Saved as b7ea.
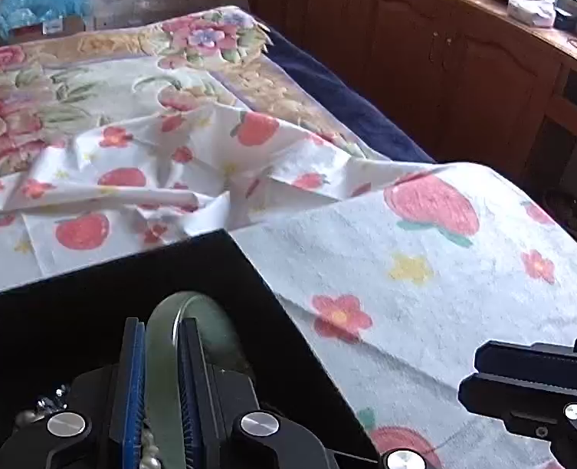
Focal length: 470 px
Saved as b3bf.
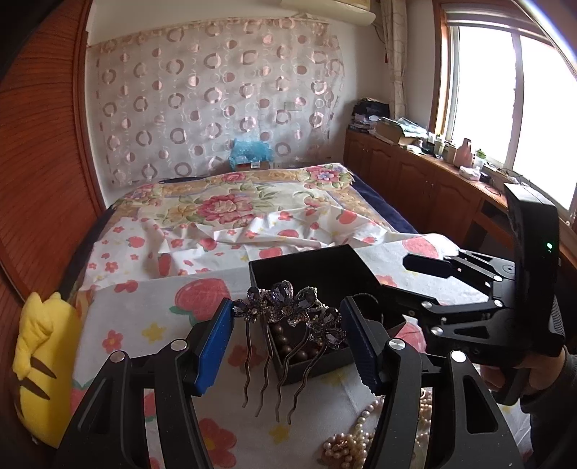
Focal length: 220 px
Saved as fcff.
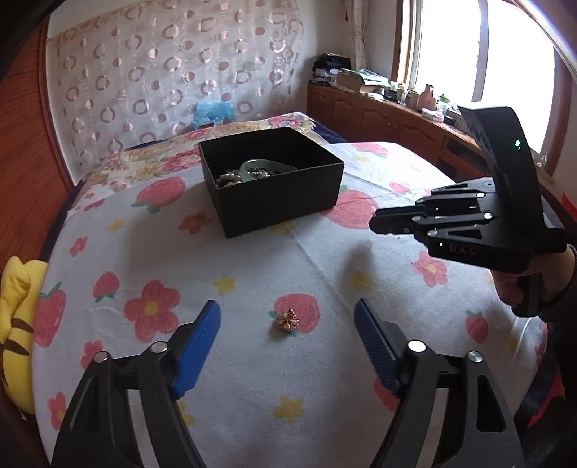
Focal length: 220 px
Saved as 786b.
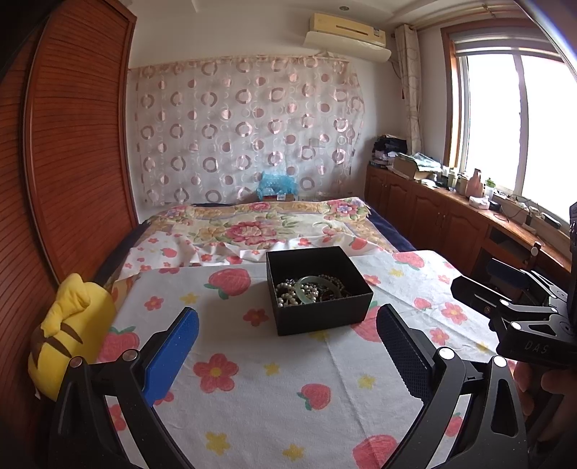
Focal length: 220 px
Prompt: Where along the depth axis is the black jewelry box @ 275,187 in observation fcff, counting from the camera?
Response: 18.8 cm

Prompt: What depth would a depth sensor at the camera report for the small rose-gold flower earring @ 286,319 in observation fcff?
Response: 14.9 cm

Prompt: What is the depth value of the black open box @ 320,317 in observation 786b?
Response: 27.0 cm

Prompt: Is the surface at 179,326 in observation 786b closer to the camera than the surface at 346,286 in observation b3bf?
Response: yep

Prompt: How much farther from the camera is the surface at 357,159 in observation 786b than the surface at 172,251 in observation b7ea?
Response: 192.6 cm

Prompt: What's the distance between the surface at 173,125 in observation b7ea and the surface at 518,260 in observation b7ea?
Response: 65.7 cm

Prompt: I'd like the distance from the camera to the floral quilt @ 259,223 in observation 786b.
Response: 126.6 cm

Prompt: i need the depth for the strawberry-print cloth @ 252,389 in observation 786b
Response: 20.6 cm

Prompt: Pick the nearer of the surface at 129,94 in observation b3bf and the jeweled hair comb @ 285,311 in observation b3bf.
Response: the jeweled hair comb @ 285,311 in observation b3bf

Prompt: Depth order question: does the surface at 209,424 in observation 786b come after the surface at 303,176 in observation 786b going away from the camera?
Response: nope

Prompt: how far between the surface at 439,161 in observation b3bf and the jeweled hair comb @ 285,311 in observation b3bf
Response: 169.7 cm

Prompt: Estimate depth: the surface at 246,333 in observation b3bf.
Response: 23.1 cm

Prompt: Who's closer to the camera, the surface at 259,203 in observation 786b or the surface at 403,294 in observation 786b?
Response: the surface at 403,294 in observation 786b

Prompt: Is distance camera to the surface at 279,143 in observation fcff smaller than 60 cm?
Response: yep

